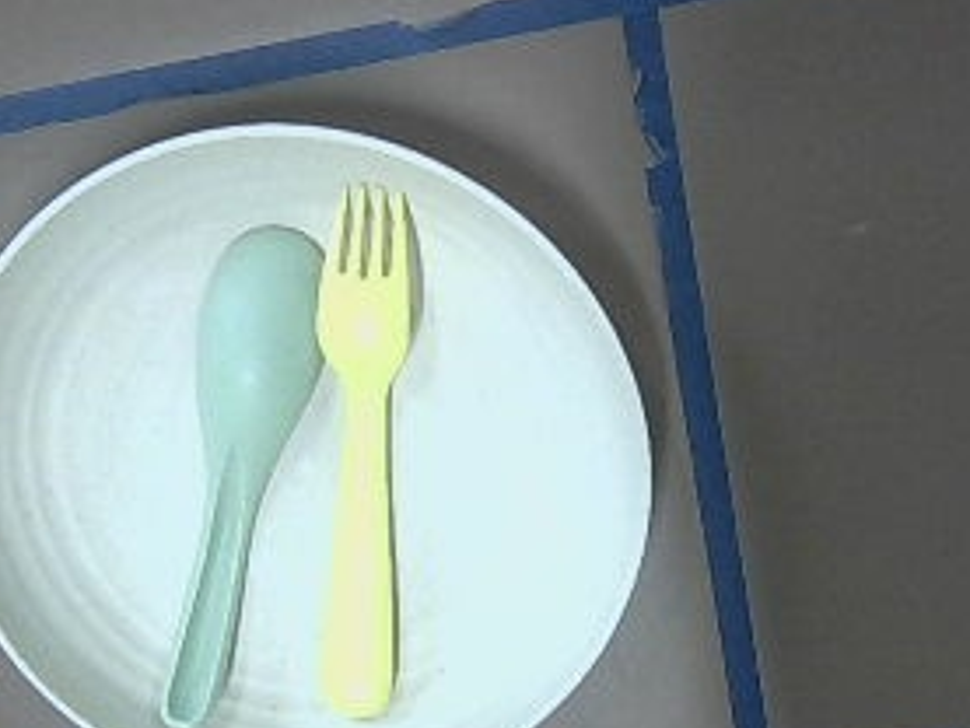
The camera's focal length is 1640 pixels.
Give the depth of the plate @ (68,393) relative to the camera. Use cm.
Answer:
About 47.2 centimeters.
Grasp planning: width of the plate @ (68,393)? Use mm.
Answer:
About 198 millimeters.
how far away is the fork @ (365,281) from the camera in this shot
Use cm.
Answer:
About 44.5 centimeters.
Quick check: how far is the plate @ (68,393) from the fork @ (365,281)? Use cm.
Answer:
About 9.7 centimeters.
